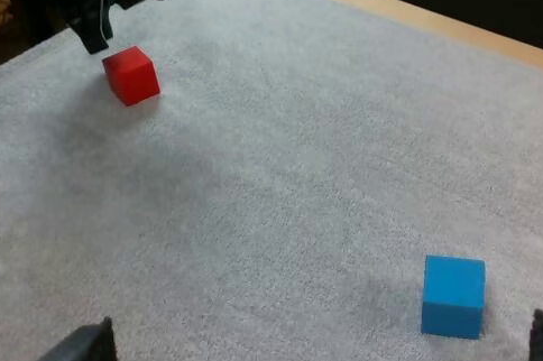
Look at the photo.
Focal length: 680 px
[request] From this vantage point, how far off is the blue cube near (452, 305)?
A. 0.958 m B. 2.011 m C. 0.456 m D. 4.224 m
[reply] C.
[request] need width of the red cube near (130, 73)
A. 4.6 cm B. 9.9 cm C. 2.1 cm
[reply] A.
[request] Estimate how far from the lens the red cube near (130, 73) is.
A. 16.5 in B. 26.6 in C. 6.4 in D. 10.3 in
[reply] B.
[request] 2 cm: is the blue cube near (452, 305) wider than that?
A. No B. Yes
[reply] B.
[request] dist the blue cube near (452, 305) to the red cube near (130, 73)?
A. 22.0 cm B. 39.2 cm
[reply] B.
